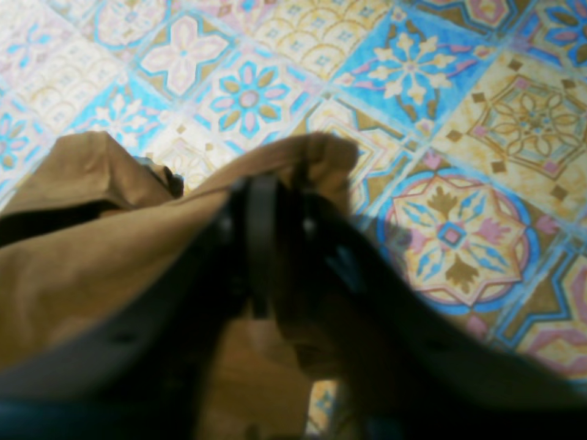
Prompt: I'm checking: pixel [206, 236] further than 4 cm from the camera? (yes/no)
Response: yes

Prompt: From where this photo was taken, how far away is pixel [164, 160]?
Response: about 25.6 cm

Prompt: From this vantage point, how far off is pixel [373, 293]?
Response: about 7.0 cm

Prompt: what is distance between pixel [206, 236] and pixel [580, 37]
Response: about 28.6 cm

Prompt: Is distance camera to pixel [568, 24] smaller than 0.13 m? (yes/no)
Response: no

